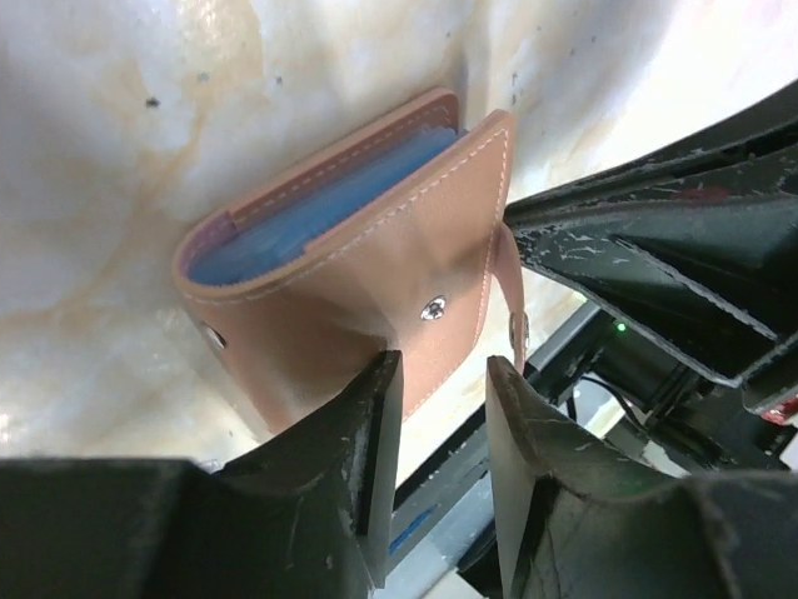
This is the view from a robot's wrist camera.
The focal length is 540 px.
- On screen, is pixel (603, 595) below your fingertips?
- Yes.
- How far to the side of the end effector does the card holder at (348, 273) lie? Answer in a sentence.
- Taken left-right from the claw, the card holder at (348, 273) is located 18mm left.
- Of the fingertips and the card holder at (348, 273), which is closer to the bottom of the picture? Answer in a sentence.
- The fingertips are closer to the bottom edge than the card holder at (348, 273).
